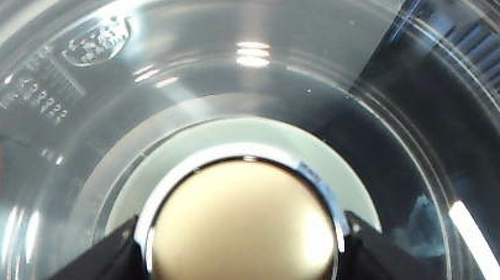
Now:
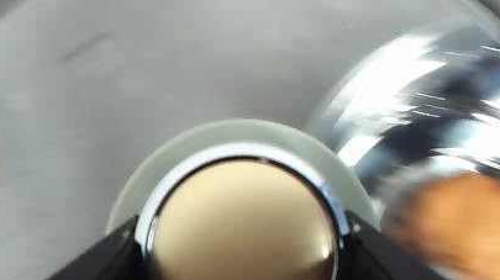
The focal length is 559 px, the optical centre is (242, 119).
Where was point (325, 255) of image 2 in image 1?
moved
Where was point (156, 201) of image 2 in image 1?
moved
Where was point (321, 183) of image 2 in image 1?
moved
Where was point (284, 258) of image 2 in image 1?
moved
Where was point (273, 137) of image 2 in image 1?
moved
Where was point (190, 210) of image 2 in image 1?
moved
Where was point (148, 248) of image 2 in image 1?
moved
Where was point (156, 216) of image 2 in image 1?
moved
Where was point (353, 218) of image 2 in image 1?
on the gripper
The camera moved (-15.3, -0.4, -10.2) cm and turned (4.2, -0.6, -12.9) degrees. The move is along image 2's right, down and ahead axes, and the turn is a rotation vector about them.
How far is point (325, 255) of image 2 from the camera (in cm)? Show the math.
In image 1: it moved, so can't triangulate
Depth ≈ 11.0 cm
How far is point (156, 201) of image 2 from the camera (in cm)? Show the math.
In image 1: it moved, so can't triangulate
Depth ≈ 11.3 cm
